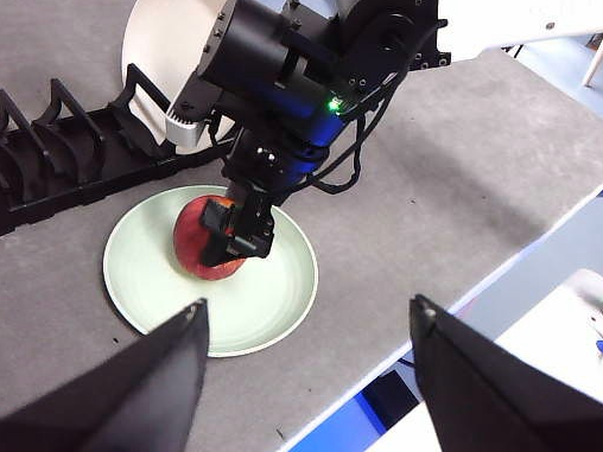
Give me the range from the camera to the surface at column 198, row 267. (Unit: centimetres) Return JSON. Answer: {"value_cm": 48.3}
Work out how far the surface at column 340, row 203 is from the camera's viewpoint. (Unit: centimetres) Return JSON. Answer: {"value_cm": 64.2}
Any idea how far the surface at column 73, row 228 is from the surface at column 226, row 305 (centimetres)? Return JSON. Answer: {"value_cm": 16.8}
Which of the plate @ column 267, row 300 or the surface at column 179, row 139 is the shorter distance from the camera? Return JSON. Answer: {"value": "surface at column 179, row 139"}
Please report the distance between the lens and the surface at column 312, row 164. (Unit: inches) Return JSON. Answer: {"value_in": 16.3}
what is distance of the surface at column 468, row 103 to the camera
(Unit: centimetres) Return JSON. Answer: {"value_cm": 86.3}
